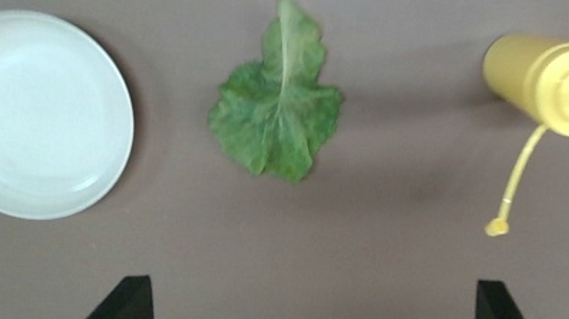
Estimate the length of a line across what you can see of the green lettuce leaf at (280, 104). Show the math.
Real span ≈ 14.2 cm
Edges: (239, 164), (322, 45)
Span in pixels = sqrt((322 - 239)^2 + (164 - 45)^2) = 145 px
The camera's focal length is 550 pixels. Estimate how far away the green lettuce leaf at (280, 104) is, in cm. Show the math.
Depth = focal length * real span / span in pixels = 550 * 14.2 / 145 = 53.9 cm
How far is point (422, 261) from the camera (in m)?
0.559
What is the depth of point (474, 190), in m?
0.547
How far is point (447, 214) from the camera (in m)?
0.551
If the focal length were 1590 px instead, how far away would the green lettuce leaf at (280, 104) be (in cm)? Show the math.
Depth = focal length * real span / span in pixels = 1590 * 14.2 / 145 = 155.7 cm
